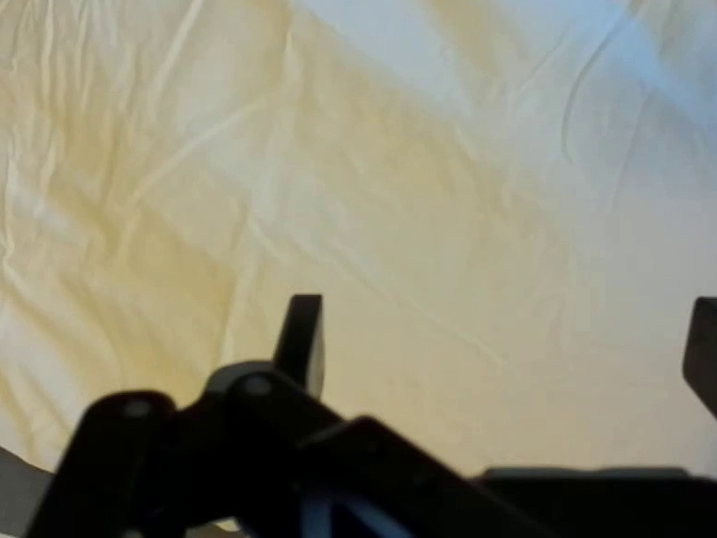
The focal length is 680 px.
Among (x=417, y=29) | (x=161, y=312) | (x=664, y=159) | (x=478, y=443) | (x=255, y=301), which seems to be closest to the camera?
(x=664, y=159)

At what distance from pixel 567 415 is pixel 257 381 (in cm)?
25.1

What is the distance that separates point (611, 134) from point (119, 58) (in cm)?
27.3

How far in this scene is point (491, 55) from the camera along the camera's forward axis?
310 mm

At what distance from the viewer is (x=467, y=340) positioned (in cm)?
33.3

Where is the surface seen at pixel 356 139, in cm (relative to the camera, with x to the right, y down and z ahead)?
(-0.1, -6.5, 33.6)

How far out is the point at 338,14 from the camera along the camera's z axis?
332 mm

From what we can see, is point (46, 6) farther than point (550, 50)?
Yes

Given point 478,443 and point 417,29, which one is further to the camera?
point 478,443

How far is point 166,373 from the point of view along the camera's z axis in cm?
41.9

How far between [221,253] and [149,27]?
0.436 feet

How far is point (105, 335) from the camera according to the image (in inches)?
17.29

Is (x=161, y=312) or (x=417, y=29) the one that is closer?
(x=417, y=29)

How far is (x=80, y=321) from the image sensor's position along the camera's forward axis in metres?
0.446

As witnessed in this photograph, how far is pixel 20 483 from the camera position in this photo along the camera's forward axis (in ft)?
1.595

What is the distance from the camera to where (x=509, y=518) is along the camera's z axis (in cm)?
7.7

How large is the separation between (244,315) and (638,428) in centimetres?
21.2

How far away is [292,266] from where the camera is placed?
1.180 feet

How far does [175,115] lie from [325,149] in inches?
3.67

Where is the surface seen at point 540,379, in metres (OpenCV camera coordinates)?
(0.088, 0.054, 0.329)

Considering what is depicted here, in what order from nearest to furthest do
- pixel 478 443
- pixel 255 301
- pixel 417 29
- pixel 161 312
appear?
pixel 417 29 < pixel 478 443 < pixel 255 301 < pixel 161 312

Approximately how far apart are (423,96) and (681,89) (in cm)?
11.4

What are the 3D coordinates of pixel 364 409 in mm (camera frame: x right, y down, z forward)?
(4, 75, 362)
